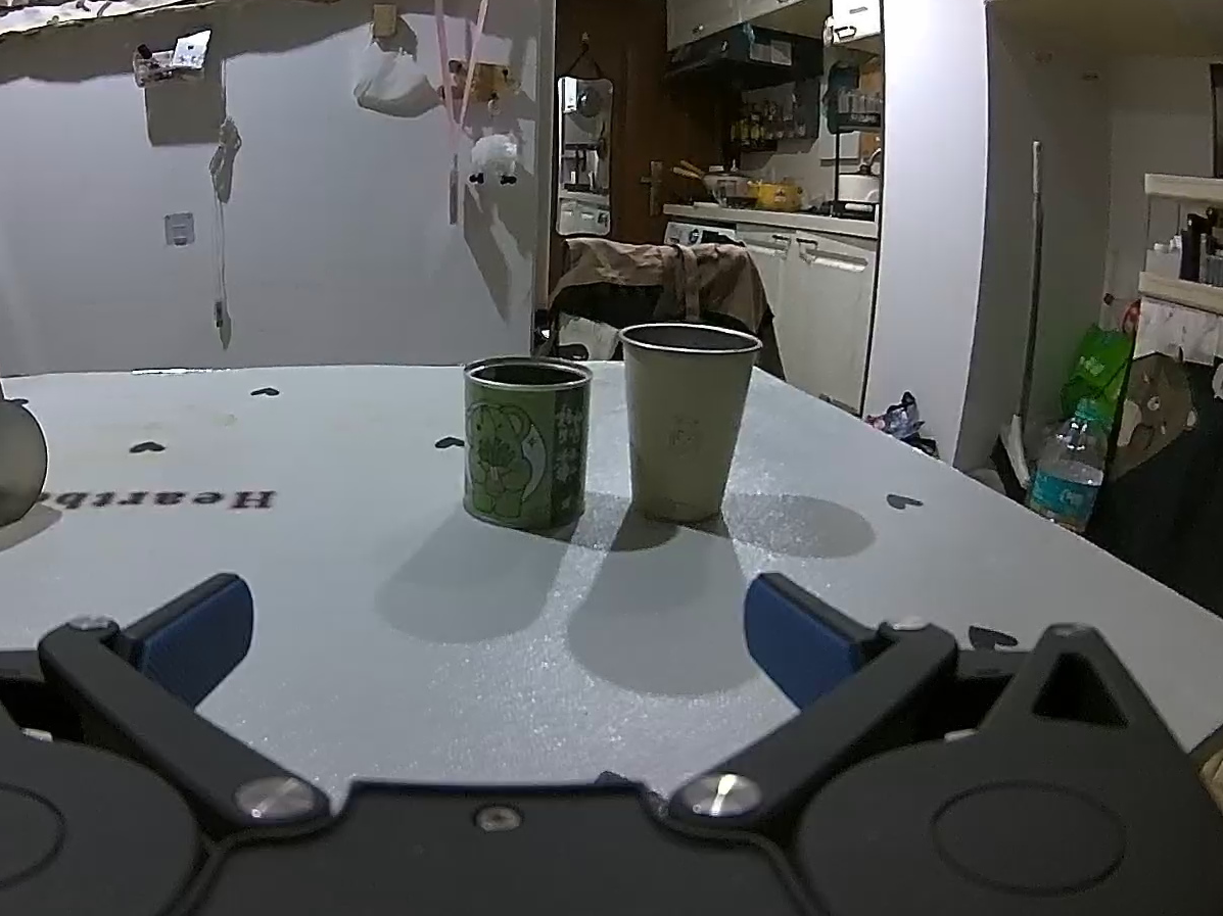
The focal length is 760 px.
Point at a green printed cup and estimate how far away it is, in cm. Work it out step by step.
Pixel: (526, 444)
Endpoints: (522, 530), (527, 357)
Size in the image = √((527 − 522)² + (530 − 357)²) = 173 px
Actual size ≈ 10.2 cm
Depth = focal length × actual size ÷ size in the image = 760 × 10.2 ÷ 173 = 44.8 cm
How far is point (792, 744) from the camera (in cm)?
6.3
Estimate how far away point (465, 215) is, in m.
1.35
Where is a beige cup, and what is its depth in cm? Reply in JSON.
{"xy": [685, 434], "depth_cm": 41.1}
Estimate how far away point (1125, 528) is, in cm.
112.7
